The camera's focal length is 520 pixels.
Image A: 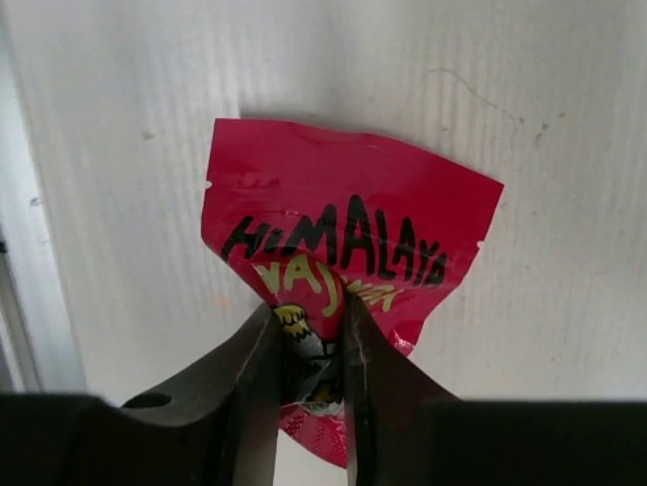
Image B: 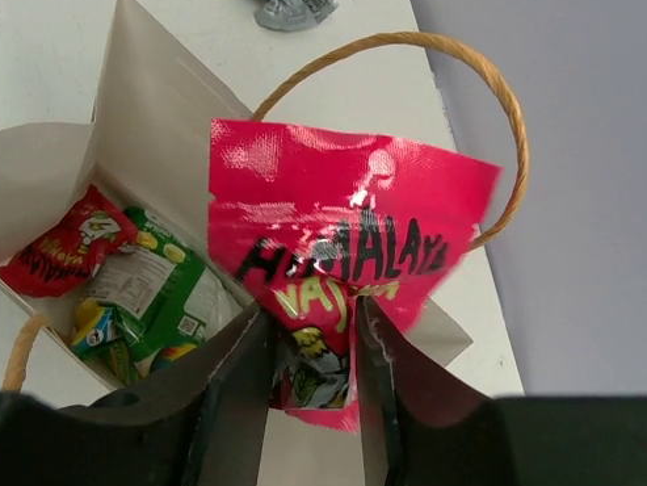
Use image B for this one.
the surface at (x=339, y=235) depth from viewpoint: 12.6 centimetres
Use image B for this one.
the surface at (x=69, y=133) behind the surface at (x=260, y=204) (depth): 6.7 centimetres
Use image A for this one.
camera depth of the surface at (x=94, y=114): 15.5 centimetres
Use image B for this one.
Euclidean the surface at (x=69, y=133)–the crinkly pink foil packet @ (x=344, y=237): 12.1 centimetres
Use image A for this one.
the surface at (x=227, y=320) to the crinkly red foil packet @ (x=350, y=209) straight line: 6.5 centimetres
